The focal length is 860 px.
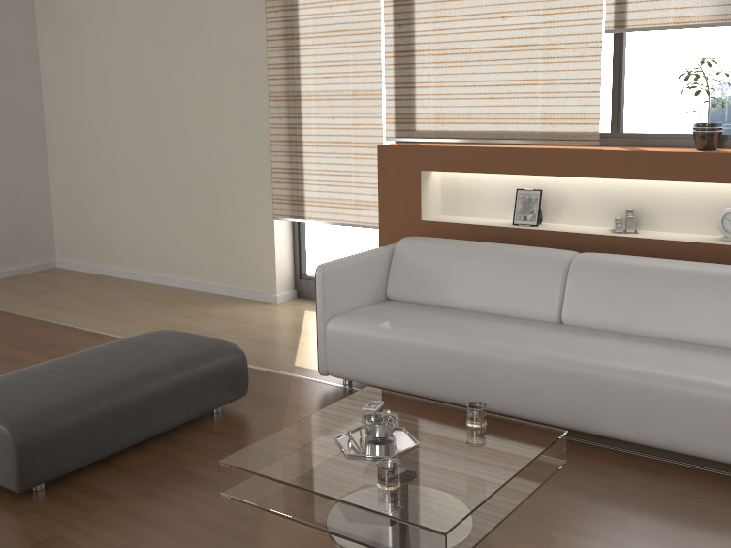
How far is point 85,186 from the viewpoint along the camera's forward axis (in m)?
7.51

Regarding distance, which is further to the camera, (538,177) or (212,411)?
(538,177)

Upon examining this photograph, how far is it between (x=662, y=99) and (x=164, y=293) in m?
4.00

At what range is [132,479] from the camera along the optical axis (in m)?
3.54

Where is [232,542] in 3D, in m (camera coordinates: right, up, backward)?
(-0.47, -0.94, -3.04)

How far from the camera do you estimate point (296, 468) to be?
115 inches

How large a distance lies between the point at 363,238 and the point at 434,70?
4.63 ft

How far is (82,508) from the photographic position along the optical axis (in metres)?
3.30

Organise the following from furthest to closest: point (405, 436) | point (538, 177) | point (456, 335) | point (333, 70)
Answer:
point (333, 70) > point (538, 177) > point (456, 335) > point (405, 436)

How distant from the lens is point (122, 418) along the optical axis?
3.64 metres

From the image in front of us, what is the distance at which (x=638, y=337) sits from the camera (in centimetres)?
412

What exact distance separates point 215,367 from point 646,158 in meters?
2.49

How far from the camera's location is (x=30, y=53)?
295 inches

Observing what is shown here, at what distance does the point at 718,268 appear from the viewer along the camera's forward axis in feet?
13.1

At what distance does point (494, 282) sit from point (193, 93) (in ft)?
10.4

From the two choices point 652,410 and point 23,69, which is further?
point 23,69

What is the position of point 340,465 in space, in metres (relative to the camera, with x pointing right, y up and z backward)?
(-0.08, -0.65, -2.94)

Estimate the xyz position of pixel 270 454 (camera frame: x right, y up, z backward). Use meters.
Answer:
(-0.33, -0.63, -3.03)

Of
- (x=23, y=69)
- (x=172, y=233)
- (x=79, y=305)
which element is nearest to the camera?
(x=79, y=305)

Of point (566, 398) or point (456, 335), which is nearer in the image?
point (566, 398)

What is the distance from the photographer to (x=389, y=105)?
5532 mm

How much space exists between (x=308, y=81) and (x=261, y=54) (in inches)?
19.1

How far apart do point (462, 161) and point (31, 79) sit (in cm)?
437
